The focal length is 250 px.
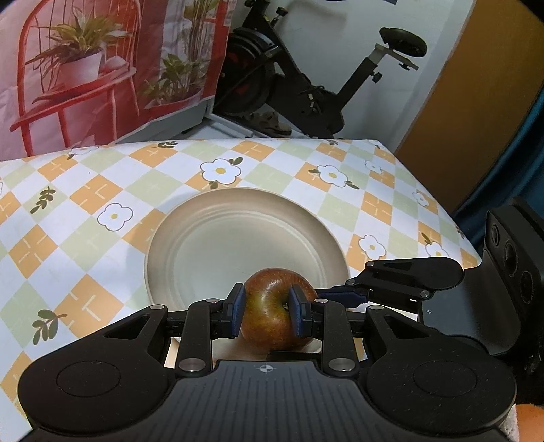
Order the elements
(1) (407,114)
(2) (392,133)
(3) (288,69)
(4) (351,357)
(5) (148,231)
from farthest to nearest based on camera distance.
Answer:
1. (2) (392,133)
2. (1) (407,114)
3. (3) (288,69)
4. (5) (148,231)
5. (4) (351,357)

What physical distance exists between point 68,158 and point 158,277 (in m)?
0.27

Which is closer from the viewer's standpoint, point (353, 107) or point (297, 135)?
point (353, 107)

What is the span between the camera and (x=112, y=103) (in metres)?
0.64

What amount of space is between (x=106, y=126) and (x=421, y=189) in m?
0.93

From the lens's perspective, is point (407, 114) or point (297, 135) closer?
point (407, 114)

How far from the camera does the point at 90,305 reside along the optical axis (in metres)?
0.18

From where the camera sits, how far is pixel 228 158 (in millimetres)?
364

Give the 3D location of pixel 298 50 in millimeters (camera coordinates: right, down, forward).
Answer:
(174, -998, 1146)

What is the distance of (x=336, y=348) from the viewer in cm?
6.7

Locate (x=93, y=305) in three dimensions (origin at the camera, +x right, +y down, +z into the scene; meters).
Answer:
(-0.158, 0.068, 0.186)

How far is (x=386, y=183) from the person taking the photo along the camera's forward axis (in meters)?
0.43

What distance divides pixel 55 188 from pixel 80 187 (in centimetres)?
4.3

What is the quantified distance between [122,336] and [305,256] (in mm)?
222

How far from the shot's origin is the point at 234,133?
50.24 inches

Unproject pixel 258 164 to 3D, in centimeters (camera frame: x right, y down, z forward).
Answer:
(-1.3, -9.9, 37.1)

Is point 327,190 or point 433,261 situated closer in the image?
point 433,261

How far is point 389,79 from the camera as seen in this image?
1.04 meters

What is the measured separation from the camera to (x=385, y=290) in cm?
17.5

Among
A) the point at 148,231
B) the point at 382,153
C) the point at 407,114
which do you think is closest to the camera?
the point at 148,231

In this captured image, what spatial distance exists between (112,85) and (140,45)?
6.53 inches

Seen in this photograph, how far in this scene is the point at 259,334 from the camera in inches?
6.08

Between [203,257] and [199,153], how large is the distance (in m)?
0.18
